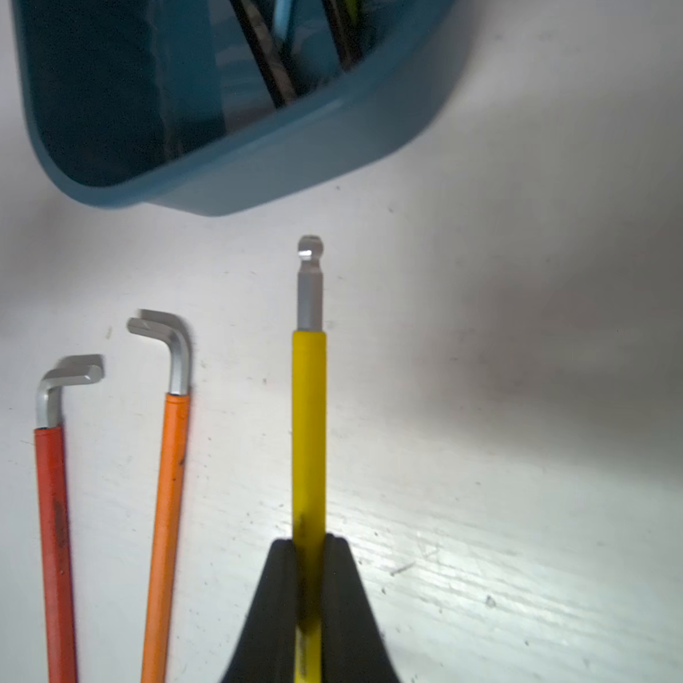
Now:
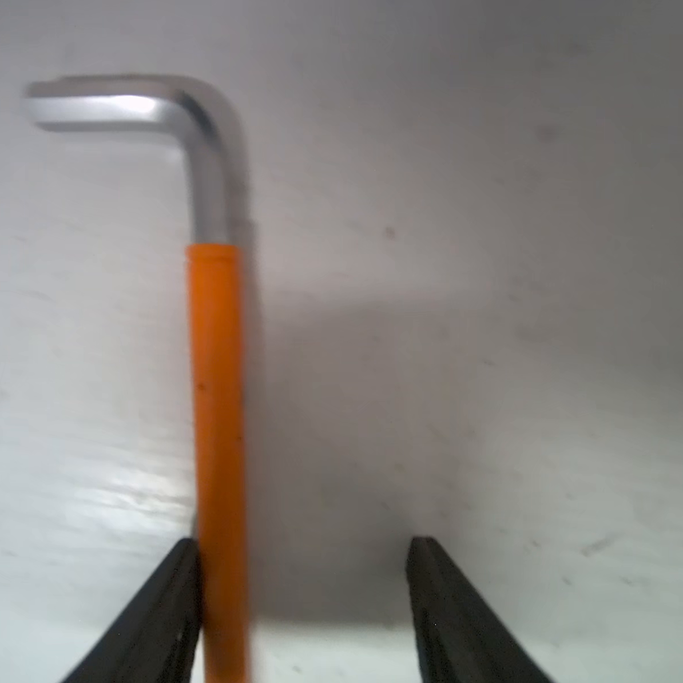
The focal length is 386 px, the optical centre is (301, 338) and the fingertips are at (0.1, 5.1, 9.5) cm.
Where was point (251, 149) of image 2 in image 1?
[203, 347]
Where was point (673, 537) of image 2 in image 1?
[450, 572]
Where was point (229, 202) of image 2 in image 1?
[186, 373]
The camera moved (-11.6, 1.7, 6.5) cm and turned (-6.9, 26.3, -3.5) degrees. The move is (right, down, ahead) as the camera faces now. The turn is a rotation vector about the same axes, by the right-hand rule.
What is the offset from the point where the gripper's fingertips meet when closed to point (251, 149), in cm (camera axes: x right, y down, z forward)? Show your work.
In image 1: (203, 347)
Lens distortion: small
Without the rotation = (203, 347) rotated by (6.9, -26.3, 3.5) degrees = (-30, 281)
Disparity in x = -30 - 251 = -281 px
Pixels from centre = -30 - 301 = -331 px
Depth = (focal length * move right - pixels from centre * move ahead) / disparity = (386 * (-11.6) - (-331) * 6.5) / (-281) = (-4477.6 - (-2151.5)) / (-281) = -2326.1 / (-281) = 8.3 cm
Right of the camera: about -1.1 cm
Down from the camera: about -3.8 cm
Offset = (right, down, depth) - fingertips = (-1.1, -3.8, 8.3) - (0.1, 5.1, 9.5) = (-1.2, -8.9, -1.2) cm
If I closed now, would that point be between the fingertips? no
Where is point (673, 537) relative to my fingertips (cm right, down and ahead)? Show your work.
In image 1: (450, 572)
Lens distortion: small
Without the rotation = (450, 572) rotated by (6.9, -26.3, 3.5) degrees = (251, 504)
Disparity in x = 251 - 673 = -422 px
Pixels from centre = 251 - 301 = -50 px
Depth = (focal length * move right - pixels from centre * move ahead) / disparity = (386 * (-11.6) - (-50) * 6.5) / (-422) = (-4477.6 - (-325)) / (-422) = -4152.6 / (-422) = 9.8 cm
Right of the camera: about 9.5 cm
Down from the camera: about 4.8 cm
Offset = (right, down, depth) - fingertips = (9.5, 4.8, 9.8) - (0.1, 5.1, 9.5) = (9.4, -0.3, 0.3) cm
If I closed now, would that point be between the fingertips? no
